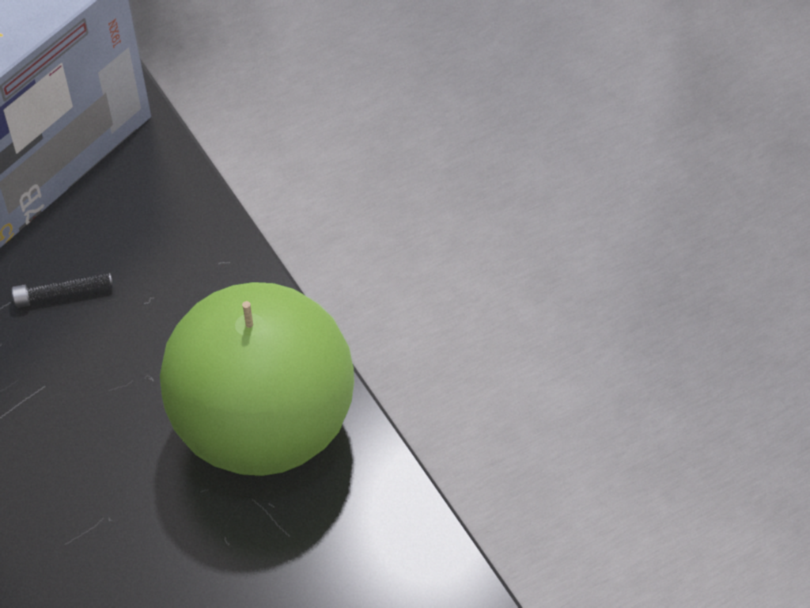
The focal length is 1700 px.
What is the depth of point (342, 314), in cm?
167.4
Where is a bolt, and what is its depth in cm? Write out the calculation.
Location: (58, 289)
Edges: (13, 297), (111, 281)
Apparent span = sqrt((111 - 13)^2 + (297 - 281)^2) = 99 px
Real span: about 3.5 cm
Depth = focal length * real span / apparent span = 1700 * 3.5 / 99 = 60.1 cm
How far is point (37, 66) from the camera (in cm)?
59.5
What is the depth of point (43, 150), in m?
0.62
